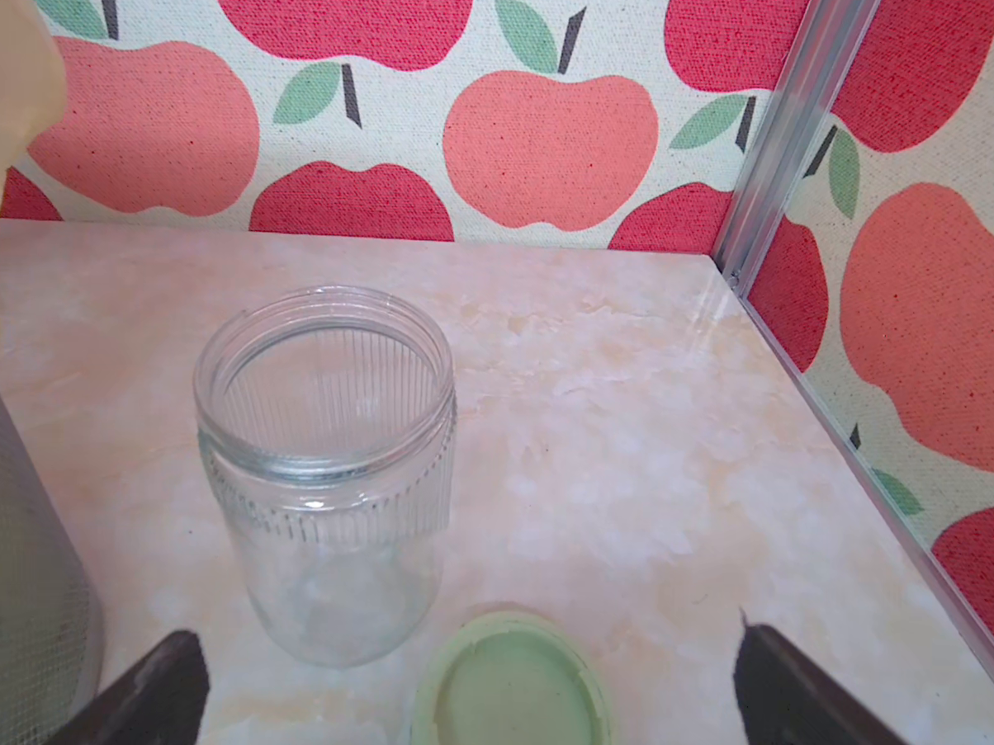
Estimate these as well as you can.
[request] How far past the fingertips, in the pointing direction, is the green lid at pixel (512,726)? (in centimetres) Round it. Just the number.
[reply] 7
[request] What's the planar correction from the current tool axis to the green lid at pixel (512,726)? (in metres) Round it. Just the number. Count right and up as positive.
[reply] 0.02, -0.13
